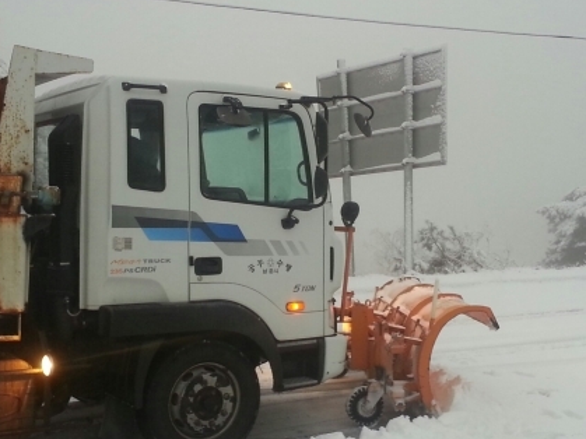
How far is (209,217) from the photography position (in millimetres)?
5841

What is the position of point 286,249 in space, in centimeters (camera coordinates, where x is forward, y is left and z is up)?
(616, 5, -23)

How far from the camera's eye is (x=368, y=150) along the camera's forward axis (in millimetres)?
15319

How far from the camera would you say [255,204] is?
6.02m

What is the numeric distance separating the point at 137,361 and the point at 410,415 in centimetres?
250

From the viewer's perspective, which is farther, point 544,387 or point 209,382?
point 544,387

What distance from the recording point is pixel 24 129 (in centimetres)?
525

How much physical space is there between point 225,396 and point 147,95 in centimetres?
224

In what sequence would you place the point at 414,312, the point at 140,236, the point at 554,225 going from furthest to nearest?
the point at 554,225
the point at 414,312
the point at 140,236

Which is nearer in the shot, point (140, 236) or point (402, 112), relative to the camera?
point (140, 236)

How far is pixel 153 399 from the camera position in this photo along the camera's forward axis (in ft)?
18.8

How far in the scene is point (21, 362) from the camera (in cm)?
570

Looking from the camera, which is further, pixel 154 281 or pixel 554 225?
pixel 554 225

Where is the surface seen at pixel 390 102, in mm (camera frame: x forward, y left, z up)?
(14554, -1726, 2057)

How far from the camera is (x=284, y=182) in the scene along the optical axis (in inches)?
242

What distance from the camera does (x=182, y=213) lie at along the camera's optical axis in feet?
18.9

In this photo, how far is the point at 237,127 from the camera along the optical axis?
601 cm

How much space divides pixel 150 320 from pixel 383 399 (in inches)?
92.7

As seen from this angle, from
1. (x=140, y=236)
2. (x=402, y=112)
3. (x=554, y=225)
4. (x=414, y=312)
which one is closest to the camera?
(x=140, y=236)

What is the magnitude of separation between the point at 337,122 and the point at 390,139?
1.45 m

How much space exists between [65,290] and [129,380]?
0.78 meters

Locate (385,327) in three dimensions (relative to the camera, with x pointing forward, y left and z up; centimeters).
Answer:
(688, -78, -91)

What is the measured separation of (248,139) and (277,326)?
142 cm
